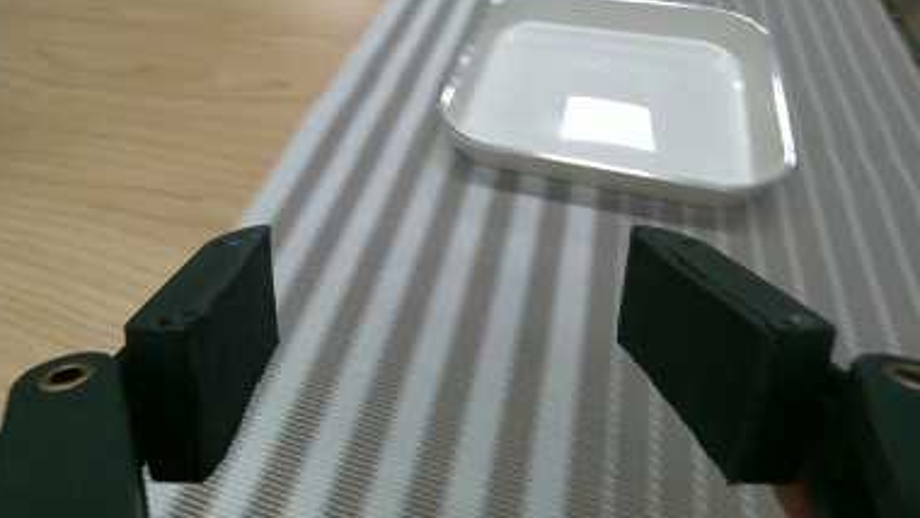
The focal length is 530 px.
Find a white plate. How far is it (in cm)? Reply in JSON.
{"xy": [616, 93], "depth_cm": 27.9}
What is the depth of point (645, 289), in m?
0.091
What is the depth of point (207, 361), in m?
0.069
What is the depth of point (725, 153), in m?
0.245
